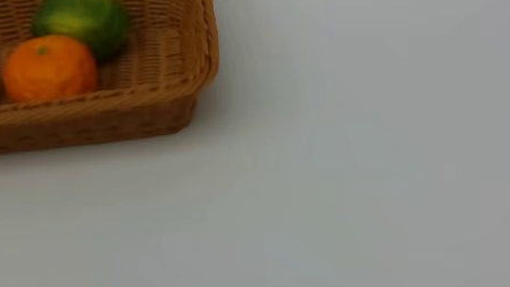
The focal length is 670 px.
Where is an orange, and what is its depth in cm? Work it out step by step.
Position in the image: (48, 68)
Edge pixels: (2, 76), (94, 60)
Size in pixels = √((94 − 2)² + (76 − 60)²) = 93 px
True size ≈ 7.3 cm
Distance = focal length × true size / size in pixels = 670 × 7.3 / 93 = 52.6 cm
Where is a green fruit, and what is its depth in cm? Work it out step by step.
Position in the image: (83, 14)
Edge pixels: (42, 4), (127, 34)
Size in pixels = √((127 − 42)² + (34 − 4)²) = 90 px
True size ≈ 7.5 cm
Distance = focal length × true size / size in pixels = 670 × 7.5 / 90 = 55.8 cm
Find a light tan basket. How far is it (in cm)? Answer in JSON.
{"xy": [145, 98], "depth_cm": 47.4}
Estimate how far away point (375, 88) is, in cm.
55.4
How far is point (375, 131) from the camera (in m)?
0.521
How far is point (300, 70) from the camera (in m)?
0.582
